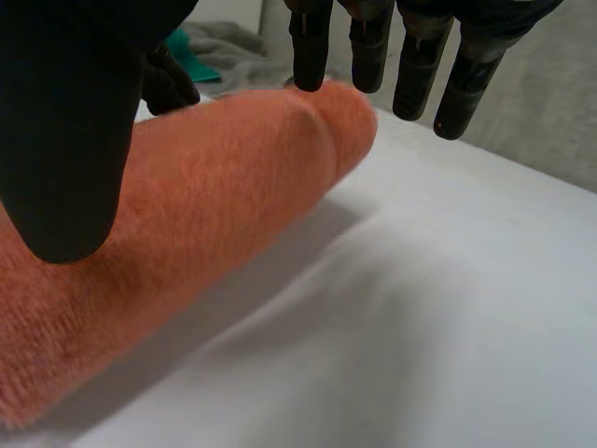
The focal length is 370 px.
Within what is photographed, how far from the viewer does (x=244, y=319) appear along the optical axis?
188 millimetres

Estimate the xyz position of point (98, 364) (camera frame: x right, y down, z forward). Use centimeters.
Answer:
(-7.1, 5.2, 13.1)

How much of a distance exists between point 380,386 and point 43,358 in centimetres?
13.4

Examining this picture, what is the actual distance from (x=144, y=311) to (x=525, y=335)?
0.693 feet

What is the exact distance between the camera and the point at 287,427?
144mm

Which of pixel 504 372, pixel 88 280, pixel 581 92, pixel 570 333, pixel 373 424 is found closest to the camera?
pixel 88 280

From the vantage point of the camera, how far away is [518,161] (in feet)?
1.872

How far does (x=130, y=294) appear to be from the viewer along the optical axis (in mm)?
134

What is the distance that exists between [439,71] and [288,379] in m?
0.609

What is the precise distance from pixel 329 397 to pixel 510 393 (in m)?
0.093

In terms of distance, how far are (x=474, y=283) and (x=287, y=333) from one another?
14.4 cm

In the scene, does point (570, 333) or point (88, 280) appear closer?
point (88, 280)

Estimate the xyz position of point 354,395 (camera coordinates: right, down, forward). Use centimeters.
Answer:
(2.7, 7.7, 16.2)

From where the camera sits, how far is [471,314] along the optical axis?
0.733ft

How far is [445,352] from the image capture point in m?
0.193

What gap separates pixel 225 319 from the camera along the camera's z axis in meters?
0.185

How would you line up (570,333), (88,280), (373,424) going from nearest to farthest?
(88,280), (373,424), (570,333)

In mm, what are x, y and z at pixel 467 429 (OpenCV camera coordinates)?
(75, 91, 158)

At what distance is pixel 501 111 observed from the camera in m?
0.569

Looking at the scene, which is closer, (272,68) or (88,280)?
(88,280)

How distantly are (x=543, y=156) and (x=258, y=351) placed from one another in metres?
0.562

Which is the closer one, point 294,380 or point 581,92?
point 294,380

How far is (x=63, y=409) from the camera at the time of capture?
13.5 cm
